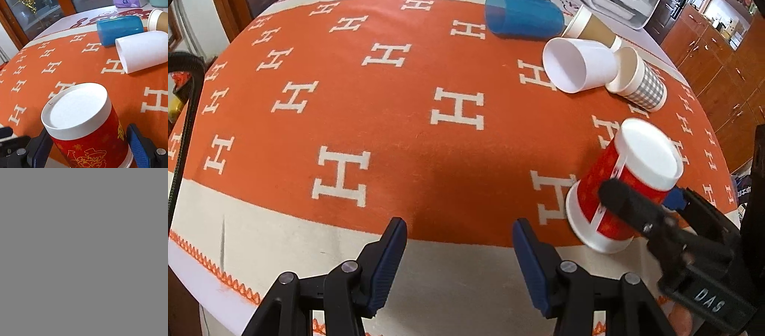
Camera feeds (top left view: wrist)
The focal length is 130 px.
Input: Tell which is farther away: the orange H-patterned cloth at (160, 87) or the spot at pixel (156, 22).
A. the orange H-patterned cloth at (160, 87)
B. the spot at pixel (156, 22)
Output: B
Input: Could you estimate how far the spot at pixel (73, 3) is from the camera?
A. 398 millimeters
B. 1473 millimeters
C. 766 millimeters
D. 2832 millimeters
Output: C
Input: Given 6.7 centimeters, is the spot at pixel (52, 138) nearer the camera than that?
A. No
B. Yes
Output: A
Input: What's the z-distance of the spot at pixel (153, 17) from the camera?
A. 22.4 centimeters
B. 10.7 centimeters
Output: A
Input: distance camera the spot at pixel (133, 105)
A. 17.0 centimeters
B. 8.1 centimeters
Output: A
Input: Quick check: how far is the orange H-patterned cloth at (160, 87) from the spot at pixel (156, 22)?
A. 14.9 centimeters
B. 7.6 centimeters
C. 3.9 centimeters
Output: A
